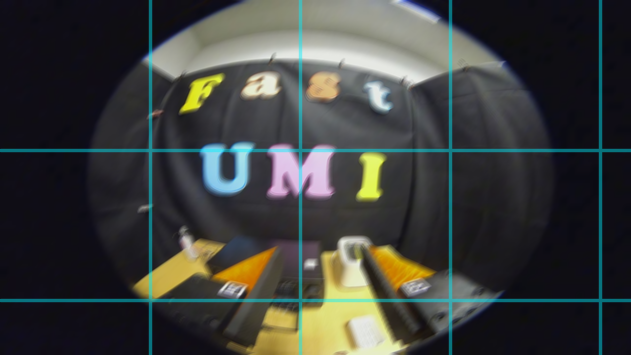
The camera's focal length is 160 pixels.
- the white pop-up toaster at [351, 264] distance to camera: 44.7cm
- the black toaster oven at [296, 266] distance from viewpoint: 37.9cm
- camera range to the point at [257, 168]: 81.1cm
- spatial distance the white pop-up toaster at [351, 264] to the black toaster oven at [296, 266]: 18.1cm
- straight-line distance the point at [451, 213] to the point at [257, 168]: 118.3cm
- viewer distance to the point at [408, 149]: 98.5cm
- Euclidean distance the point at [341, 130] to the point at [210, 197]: 87.7cm
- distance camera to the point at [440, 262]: 71.6cm
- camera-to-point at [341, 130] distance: 88.4cm
